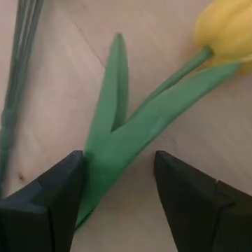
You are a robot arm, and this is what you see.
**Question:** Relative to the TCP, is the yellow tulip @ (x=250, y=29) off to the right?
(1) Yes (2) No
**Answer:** (1) Yes

